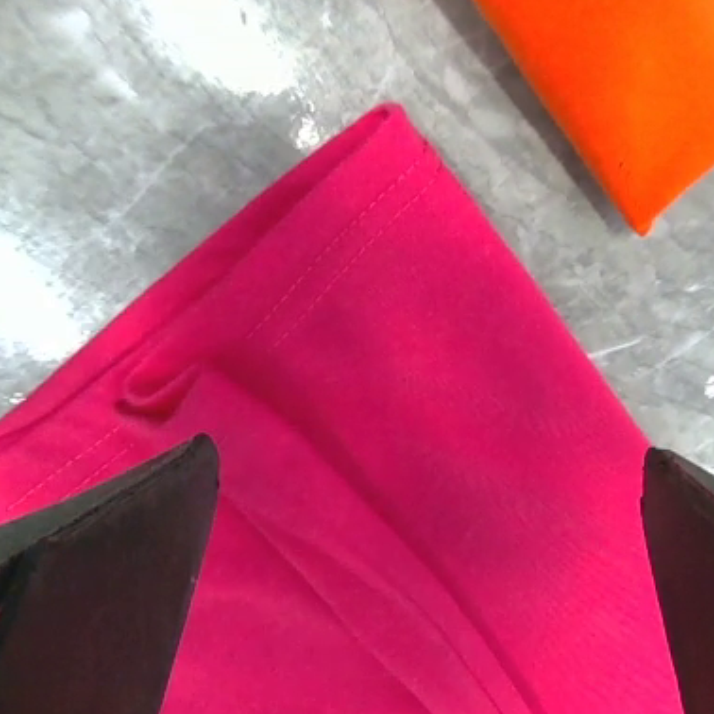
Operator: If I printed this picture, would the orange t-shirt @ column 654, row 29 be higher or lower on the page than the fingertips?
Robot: higher
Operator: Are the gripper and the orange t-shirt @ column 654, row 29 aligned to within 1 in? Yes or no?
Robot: no
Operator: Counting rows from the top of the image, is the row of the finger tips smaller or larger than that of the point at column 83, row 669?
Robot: smaller
